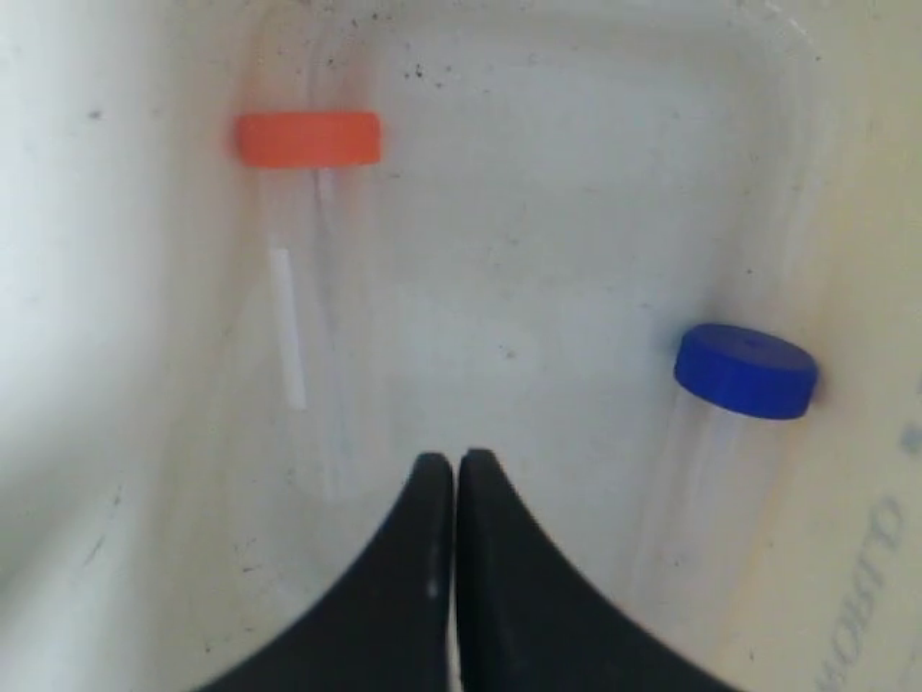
Q1. In the real world, how wide is the orange-capped tube at pixel (309, 142)?
A1. approx. 1.3 centimeters

Q2. What's the distance to the orange-capped tube at pixel (309, 142) from the camera position?
A2. approx. 17.0 centimeters

Q3. Work out how long the orange-capped tube at pixel (309, 142) is.
A3. approx. 3.7 centimeters

Q4. Find the real distance, not the image one, between the blue-capped tube at pixel (744, 369) and the orange-capped tube at pixel (309, 142).
A4. approx. 12.1 centimeters

